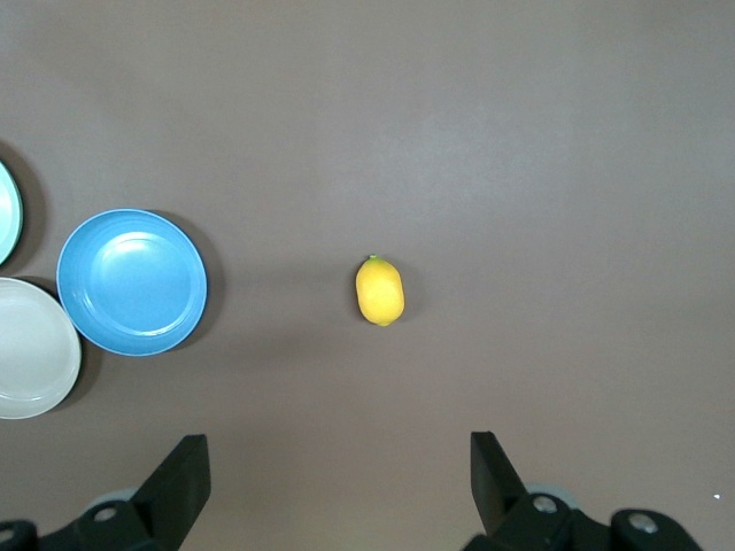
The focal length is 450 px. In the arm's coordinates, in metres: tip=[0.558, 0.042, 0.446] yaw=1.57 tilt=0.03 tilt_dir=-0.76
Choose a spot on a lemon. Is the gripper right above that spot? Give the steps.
Lemon: pixel (379, 284)
Spot straight below the gripper: (364, 281)
Gap right in the picture ≈ 0.019 m
Gap up in the picture ≈ -0.002 m
Picture right, in the arm's axes = (cos(yaw), sin(yaw)) = (cos(1.57), sin(1.57)) = (0.001, 1.000)
Picture up, in the arm's axes = (-sin(yaw), cos(yaw)) = (-1.000, 0.001)
Move = gap right · picture right + gap up · picture up = 0.019 · (0.001, 1.000) + (-0.002) · (-1.000, 0.001) = (0.002, 0.019) m
Target = tip + move = (0.558, 0.042) + (0.002, 0.019) = (0.560, 0.061) m
Length of the move = √(0.002² + 0.019²) = 0.019 m
Lined up (within 0.02 m)? 0.019 < 0.02, so yes
